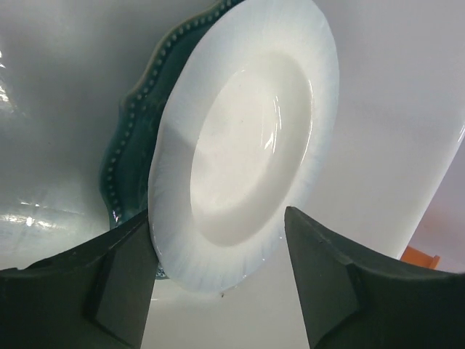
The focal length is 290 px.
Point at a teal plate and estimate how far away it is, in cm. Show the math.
Pixel: (126, 161)
Opposite edges: (107, 210), (199, 14)
Size in the image = sqrt((199 - 107)**2 + (210 - 14)**2) = 217 px
Real size ~ 10.3 cm
Depth = focal length * real size / size in the image = 290 * 10.3 / 217 = 13.8 cm
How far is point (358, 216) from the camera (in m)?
0.285
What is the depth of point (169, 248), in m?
0.136
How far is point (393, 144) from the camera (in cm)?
27.9
